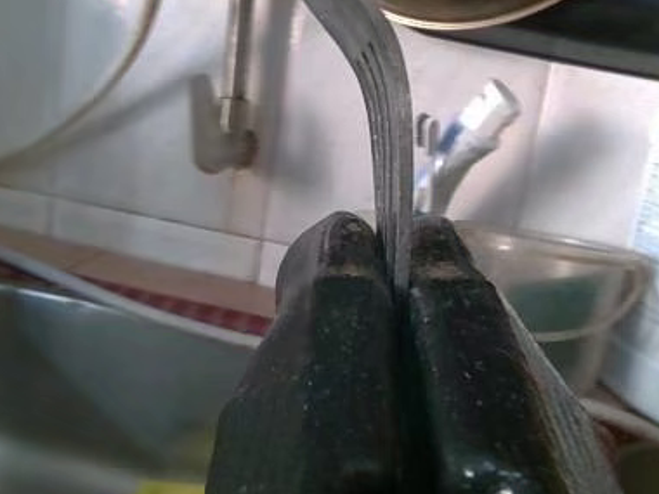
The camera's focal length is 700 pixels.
I need to know which of the surface at <99, 390> and the surface at <254, 382> is farther from the camera.
1) the surface at <254, 382>
2) the surface at <99, 390>
-> 2
What distance separates the surface at <163, 203> from the camera?
1) 22.3 in
2) 7.2 in
3) 15.3 in
4) 10.5 in
-> 1
Which has the larger depth value, the surface at <521, 269> or the surface at <85, 299>?
1) the surface at <85, 299>
2) the surface at <521, 269>
-> 1
What depth would a depth sensor at the camera report for the surface at <71, 122>?
1) 5.7 in
2) 43.4 in
3) 11.2 in
4) 22.0 in
-> 4
What is the depth value of the surface at <84, 70>?
1) 21.7 in
2) 38.4 in
3) 67.8 in
4) 119.7 in
-> 1
Measure how far the surface at <71, 122> and the surface at <521, 269> are from each other.
1) 20.8 in
2) 14.6 in
-> 2
Please compute the straight-line distance between the surface at <84, 70> and the surface at <85, 299>.
1) 14.0 in
2) 7.4 in
-> 2
